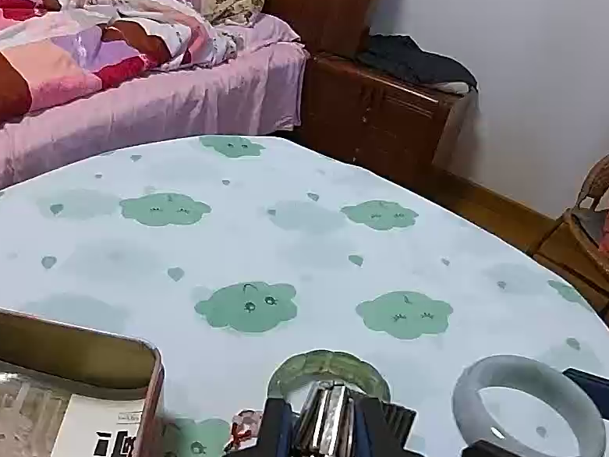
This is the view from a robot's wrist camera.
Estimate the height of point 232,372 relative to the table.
About 0.000m
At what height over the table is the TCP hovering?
About 0.100m
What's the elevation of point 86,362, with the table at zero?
About 0.019m
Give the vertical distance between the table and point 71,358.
About 0.020m
